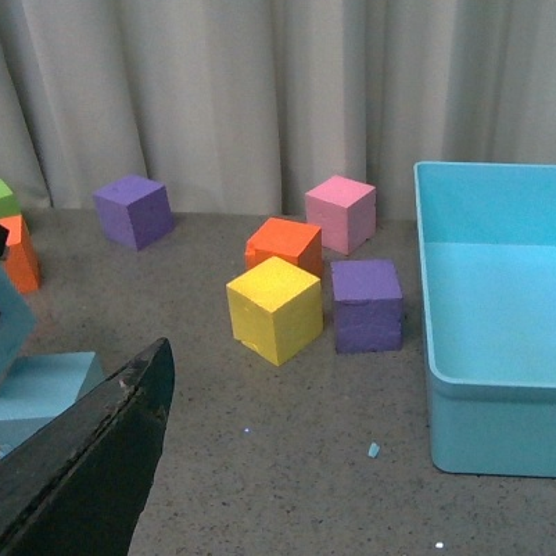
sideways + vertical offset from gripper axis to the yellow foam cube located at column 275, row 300 left: 7 cm, down: 21 cm
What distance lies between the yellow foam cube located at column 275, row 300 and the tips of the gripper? 36 cm
